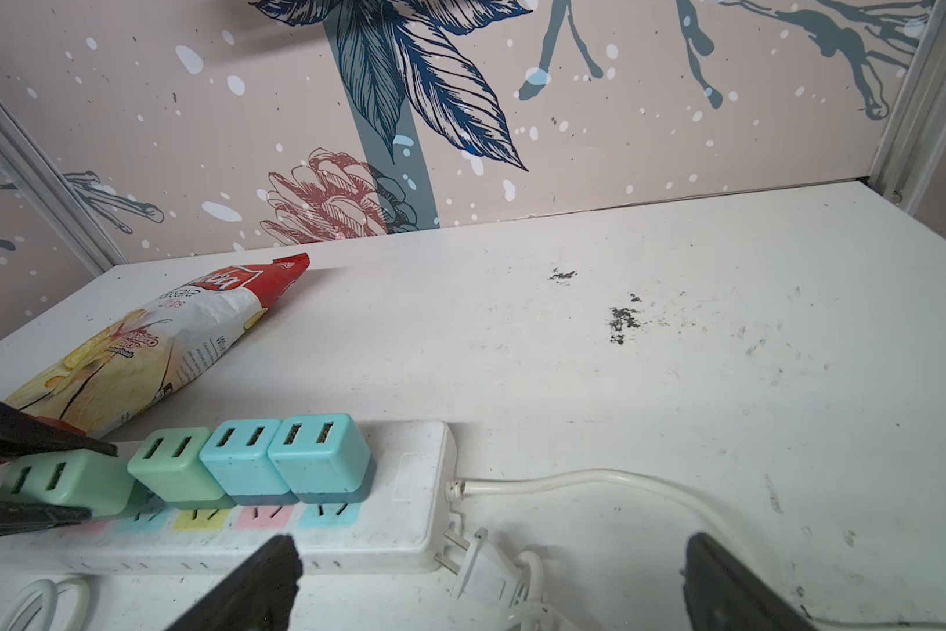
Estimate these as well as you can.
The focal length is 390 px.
Question: lateral delta fingertips to the smooth mint-green blocky plug at (64, 478)
A rough figure will do.
Answer: Left by 211 mm.

Question: how far are the fingertips from the power strip? A rough figure will do.
Answer: About 136 mm.

Question: fingertips to the smooth mint-green blocky plug at (64, 478), forward component along the approach axis only? A rough figure will do.
Answer: About 83 mm.

